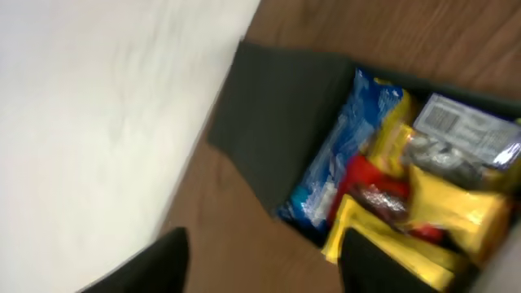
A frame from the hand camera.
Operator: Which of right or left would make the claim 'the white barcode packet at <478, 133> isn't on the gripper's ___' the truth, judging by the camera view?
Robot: left
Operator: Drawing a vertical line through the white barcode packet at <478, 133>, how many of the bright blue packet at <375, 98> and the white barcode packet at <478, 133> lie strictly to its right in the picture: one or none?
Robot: none
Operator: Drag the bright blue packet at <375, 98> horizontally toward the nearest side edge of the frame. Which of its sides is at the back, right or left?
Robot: left
